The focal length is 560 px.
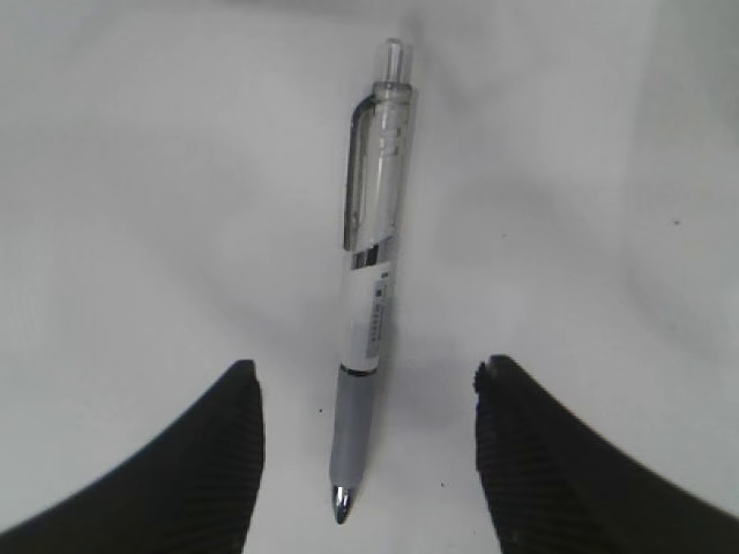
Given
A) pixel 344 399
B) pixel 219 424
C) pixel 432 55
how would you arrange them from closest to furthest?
pixel 219 424 → pixel 432 55 → pixel 344 399

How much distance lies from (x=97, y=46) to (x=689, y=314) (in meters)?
0.19

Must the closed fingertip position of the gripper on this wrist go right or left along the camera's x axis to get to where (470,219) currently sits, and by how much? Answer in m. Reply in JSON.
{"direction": "right", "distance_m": 0.030}

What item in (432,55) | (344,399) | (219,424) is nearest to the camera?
(219,424)

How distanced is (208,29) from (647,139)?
0.412ft

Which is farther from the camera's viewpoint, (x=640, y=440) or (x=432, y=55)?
(x=640, y=440)

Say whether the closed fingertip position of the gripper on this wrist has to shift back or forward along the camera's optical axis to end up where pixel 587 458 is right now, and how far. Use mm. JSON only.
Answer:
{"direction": "back", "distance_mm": 42}

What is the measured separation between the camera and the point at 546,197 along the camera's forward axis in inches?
6.38

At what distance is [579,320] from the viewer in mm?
170

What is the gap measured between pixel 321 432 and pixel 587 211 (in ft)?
0.35

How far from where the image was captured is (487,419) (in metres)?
0.11

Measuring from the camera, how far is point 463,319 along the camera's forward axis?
0.17m

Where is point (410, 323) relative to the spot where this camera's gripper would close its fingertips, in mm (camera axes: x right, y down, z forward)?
(13, -4, 54)

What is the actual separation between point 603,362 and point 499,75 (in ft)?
0.30

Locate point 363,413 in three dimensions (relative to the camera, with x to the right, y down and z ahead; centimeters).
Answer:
(-0.3, 5.0, 17.7)

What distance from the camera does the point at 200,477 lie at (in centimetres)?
7.9

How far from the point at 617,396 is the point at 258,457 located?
0.12m

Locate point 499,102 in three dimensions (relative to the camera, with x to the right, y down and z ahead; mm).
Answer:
(35, -42, 157)

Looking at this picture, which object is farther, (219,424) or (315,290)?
(315,290)

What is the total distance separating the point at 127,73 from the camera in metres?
0.17

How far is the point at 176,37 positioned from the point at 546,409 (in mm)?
140

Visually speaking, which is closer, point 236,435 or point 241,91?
point 236,435

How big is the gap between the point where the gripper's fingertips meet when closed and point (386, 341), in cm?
5.7

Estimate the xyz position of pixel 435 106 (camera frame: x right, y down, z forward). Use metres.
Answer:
(0.018, -0.042, 0.160)

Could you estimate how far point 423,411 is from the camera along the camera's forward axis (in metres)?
0.18

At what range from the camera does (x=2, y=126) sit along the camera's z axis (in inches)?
6.86

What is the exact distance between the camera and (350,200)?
6.47 inches
